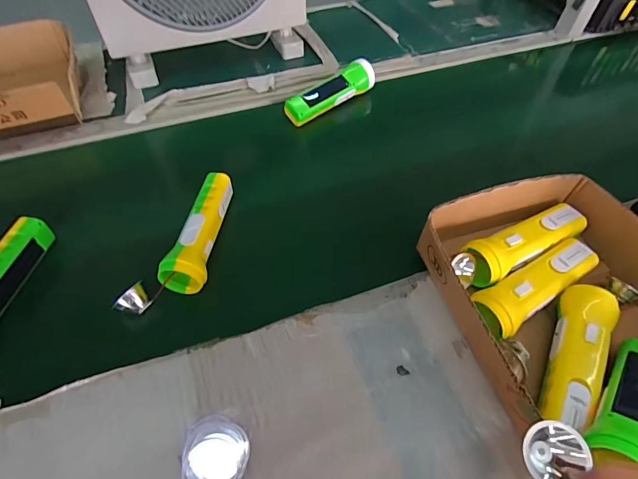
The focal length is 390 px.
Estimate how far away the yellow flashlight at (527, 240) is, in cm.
44.1
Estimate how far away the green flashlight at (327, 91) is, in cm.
64.4
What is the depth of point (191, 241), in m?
0.45
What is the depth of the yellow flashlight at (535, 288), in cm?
41.8
